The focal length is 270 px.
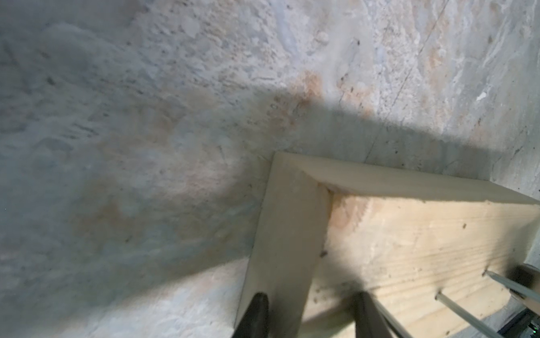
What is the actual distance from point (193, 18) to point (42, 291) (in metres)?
0.080

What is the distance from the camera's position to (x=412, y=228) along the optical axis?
3.53 inches

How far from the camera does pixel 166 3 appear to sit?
72 millimetres

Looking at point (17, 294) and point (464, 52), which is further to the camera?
point (464, 52)

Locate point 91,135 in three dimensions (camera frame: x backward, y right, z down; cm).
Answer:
(-7.6, -4.4, -0.8)

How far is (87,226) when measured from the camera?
84 mm

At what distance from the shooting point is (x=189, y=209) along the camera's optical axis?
93 mm

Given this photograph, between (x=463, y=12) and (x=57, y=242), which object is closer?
(x=57, y=242)

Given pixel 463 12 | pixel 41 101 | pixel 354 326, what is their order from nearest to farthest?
1. pixel 41 101
2. pixel 354 326
3. pixel 463 12

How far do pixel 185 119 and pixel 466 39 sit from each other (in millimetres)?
140

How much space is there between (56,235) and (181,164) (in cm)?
3.4

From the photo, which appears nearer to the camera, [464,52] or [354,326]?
[354,326]

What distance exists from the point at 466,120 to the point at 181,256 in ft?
0.533

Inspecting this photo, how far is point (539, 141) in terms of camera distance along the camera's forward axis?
201 mm

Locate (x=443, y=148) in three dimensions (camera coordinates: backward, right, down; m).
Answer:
(-0.144, 0.101, -0.011)

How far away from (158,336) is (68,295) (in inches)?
1.28

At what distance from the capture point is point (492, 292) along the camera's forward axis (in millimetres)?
164

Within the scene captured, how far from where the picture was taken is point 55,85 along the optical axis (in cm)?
7.0

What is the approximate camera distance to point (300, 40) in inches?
3.46

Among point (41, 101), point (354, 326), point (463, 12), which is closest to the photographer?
point (41, 101)

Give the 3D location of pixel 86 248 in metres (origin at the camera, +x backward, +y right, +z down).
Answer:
(-0.086, -0.050, 0.020)

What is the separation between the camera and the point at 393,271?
92mm
